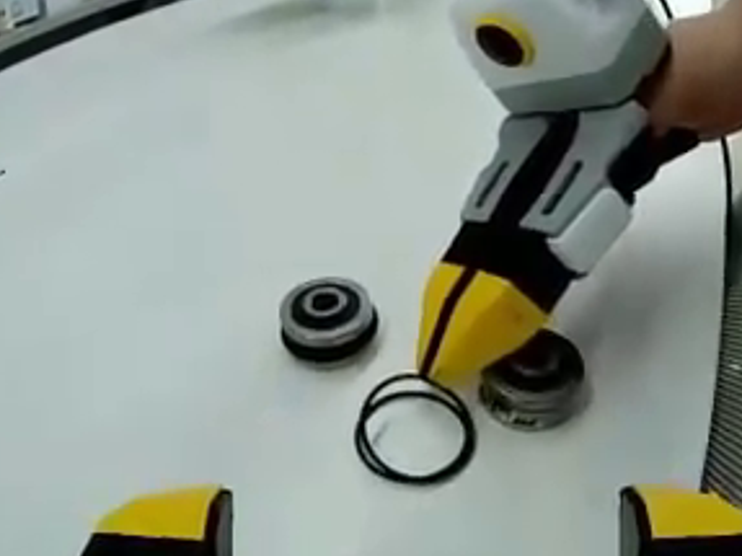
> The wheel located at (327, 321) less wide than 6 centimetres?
yep
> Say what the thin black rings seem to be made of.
They seem to be made of rubber.
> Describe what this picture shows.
A hand holds a grey, black and yellow gripper-like tool over a white surface, its tip at two thin black rings that lie near two round metal and black parts.
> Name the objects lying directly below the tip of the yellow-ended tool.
Two thin black rings
